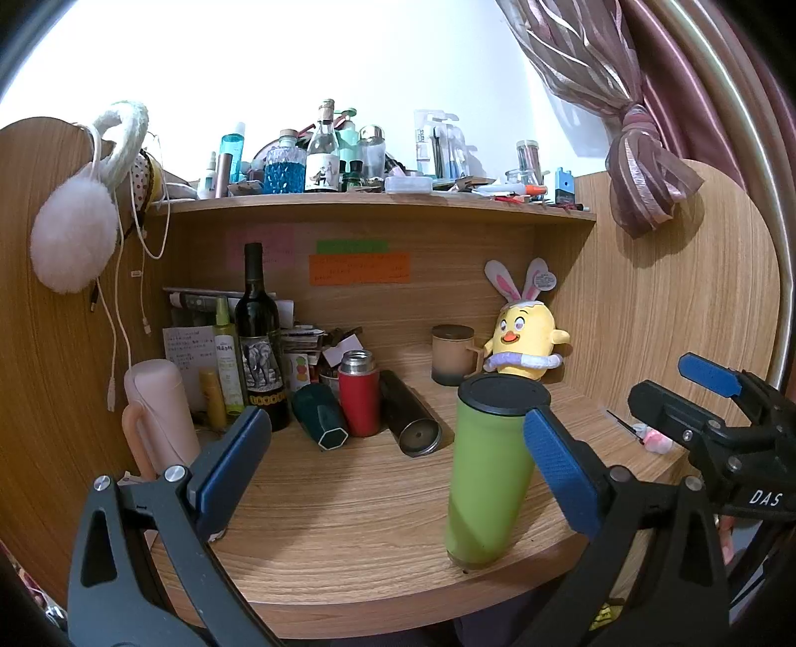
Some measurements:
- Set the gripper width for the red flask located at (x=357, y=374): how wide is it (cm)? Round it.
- About 6 cm, judging by the image.
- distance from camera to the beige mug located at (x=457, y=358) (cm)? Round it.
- 61 cm from the camera.
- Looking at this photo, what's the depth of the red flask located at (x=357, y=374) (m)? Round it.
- 0.43 m or so.
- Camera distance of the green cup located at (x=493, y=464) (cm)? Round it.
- 18 cm or so.
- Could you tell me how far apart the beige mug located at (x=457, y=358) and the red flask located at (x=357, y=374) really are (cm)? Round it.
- That's roughly 25 cm.
